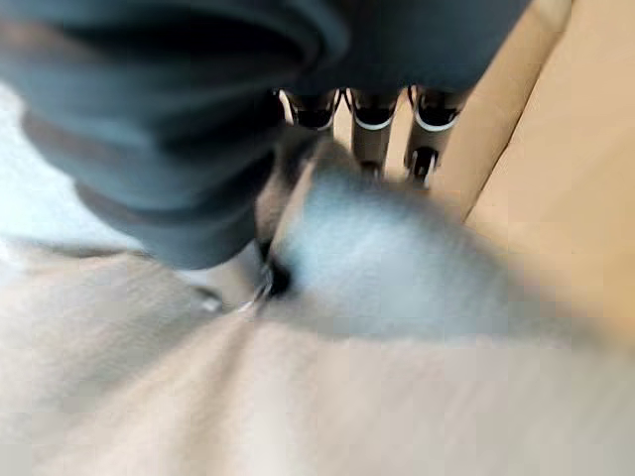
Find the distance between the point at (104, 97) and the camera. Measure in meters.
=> Estimated at 0.050 meters.
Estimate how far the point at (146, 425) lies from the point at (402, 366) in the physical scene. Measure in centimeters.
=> Approximately 8.2 centimeters.
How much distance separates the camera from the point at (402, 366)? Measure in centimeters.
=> That's 9.0 centimeters.
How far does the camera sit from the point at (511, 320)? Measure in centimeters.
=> The camera is 9.6 centimeters from the point at (511, 320).
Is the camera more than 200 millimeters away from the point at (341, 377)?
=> No
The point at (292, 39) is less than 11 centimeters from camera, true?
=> Yes
